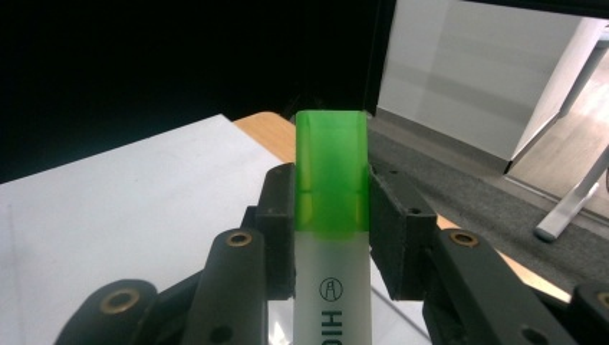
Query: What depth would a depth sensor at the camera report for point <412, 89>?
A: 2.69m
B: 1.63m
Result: B
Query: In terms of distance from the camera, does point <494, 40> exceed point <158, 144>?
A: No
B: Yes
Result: B
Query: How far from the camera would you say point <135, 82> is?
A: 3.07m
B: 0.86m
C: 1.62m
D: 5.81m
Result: B
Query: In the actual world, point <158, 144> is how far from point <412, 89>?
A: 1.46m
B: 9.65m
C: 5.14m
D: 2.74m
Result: A
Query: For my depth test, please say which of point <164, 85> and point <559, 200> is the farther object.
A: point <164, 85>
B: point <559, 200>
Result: B
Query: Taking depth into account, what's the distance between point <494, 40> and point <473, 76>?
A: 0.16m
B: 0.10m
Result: A
